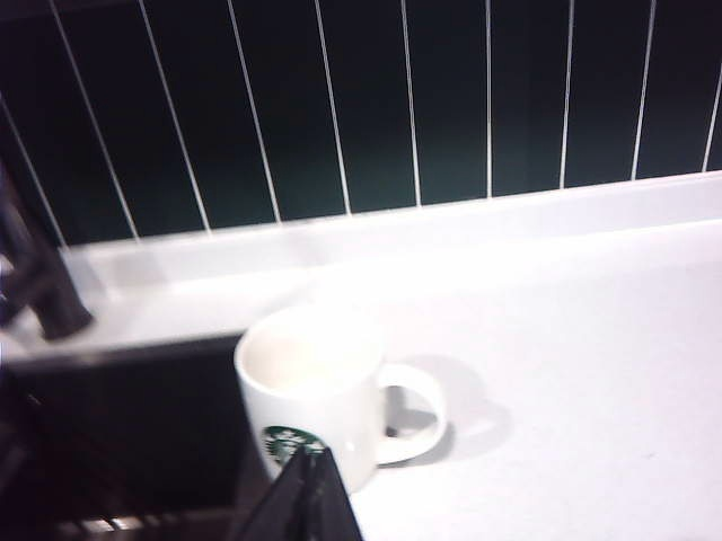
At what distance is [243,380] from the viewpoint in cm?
28.6

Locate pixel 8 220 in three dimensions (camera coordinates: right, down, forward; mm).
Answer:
(-316, -43, 453)

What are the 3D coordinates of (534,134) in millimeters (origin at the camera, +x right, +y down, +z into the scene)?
(170, -137, 526)

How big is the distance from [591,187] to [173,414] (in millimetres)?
482

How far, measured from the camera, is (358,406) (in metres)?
0.288

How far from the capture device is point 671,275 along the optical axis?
0.488 metres

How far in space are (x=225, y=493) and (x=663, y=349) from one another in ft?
1.416

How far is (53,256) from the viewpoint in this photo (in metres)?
0.487

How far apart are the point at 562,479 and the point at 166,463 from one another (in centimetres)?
37.9

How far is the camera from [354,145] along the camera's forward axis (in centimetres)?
52.3

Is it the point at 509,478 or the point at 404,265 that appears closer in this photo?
the point at 509,478

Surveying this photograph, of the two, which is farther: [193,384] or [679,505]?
[193,384]

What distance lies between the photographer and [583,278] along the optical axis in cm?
50.0

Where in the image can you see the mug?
[316, 388]

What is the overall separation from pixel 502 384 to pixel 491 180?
24.5cm

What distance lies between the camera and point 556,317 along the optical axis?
1.482ft

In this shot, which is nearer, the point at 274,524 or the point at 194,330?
the point at 274,524

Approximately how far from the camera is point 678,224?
56.7 cm
